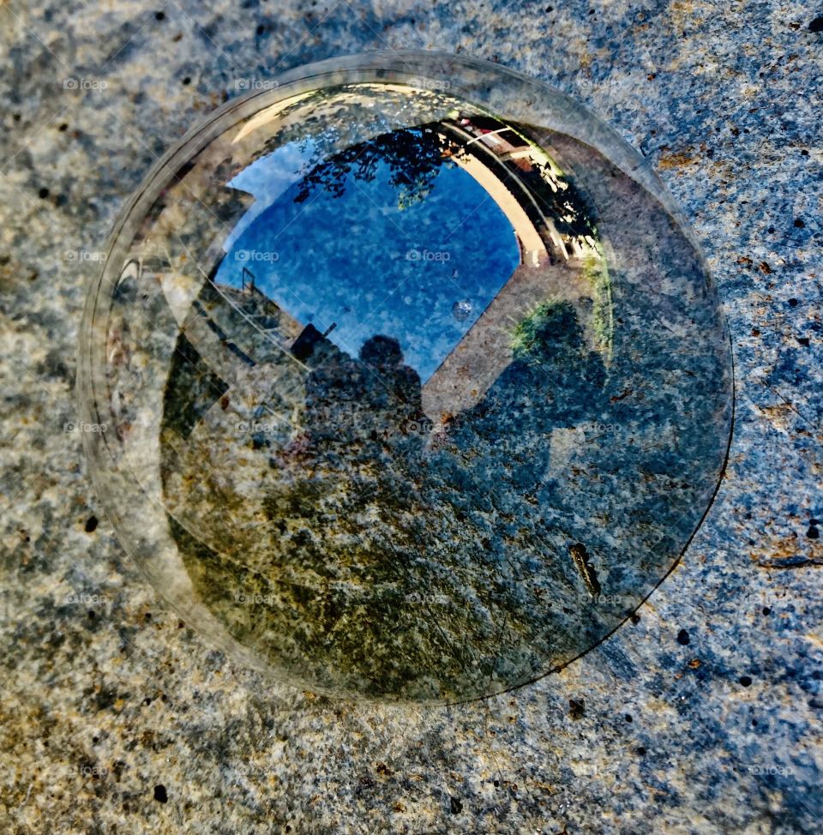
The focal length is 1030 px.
the bubble dome width, estimated: 8.0 cm
